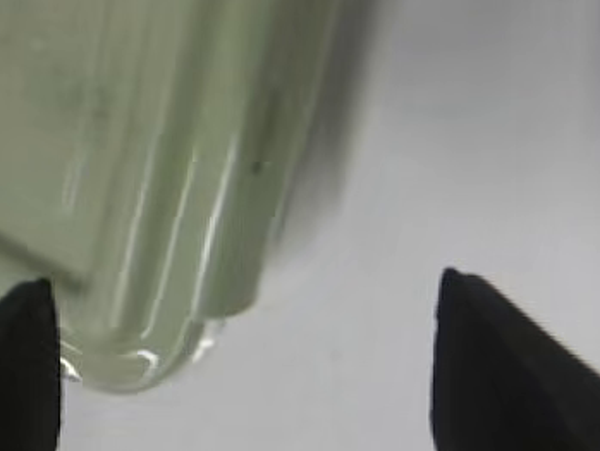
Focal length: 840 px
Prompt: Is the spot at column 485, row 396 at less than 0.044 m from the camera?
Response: No.

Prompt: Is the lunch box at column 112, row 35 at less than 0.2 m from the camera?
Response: Yes.

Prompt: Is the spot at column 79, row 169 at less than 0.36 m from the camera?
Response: Yes.

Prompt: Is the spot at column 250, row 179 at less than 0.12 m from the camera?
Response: No.

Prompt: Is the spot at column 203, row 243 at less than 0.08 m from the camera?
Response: No.

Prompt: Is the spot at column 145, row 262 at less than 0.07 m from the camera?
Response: No.

